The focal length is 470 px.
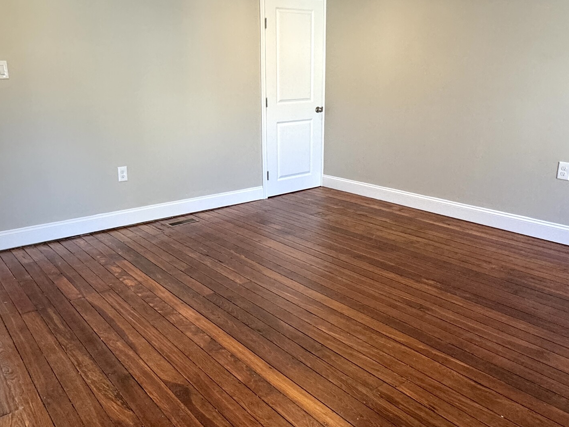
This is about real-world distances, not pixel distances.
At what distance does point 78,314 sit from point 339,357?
151cm

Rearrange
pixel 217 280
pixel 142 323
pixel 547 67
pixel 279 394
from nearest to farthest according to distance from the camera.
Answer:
pixel 279 394 < pixel 142 323 < pixel 217 280 < pixel 547 67

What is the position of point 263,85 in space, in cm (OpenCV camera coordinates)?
(-22, -133, 491)

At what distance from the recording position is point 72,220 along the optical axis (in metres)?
3.95

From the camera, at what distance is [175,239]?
3.91 m

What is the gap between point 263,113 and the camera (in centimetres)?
497

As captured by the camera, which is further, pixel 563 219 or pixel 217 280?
pixel 563 219

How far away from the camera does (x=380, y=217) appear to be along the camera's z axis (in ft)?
15.0

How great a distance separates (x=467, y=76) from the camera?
4203mm

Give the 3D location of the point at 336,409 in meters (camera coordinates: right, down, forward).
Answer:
(0.21, 0.80, 1.92)

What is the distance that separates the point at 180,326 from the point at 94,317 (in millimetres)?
528

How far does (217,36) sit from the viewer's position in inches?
177

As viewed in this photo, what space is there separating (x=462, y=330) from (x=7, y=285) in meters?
2.83

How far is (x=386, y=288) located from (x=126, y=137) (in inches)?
102

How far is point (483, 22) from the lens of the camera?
13.2ft

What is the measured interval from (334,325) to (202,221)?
7.20ft

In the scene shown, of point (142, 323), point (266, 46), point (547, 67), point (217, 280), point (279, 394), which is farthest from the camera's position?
point (266, 46)

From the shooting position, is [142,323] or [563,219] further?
[563,219]

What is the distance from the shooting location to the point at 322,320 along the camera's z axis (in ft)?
8.61

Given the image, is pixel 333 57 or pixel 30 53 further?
pixel 333 57

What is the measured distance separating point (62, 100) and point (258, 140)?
79.5 inches

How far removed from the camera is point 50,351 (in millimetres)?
2261

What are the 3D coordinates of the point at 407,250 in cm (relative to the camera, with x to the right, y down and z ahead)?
(94, 29, 370)
